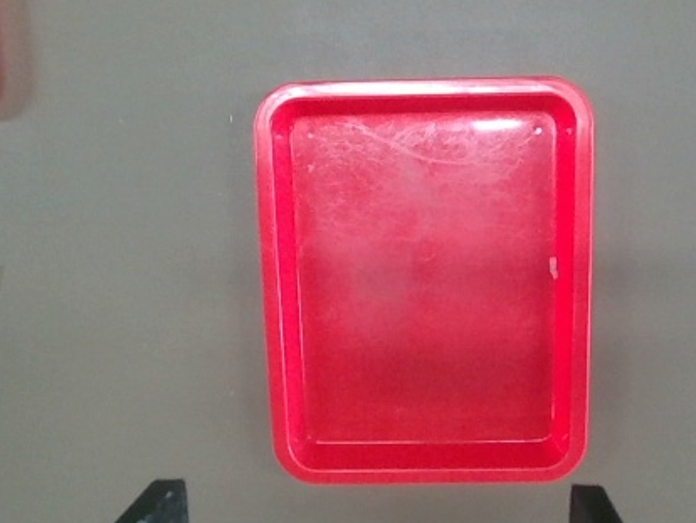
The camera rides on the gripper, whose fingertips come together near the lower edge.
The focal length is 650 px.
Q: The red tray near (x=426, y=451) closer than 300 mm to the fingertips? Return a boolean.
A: False
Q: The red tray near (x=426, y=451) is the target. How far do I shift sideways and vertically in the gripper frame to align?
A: 13 mm to the right, then 153 mm down
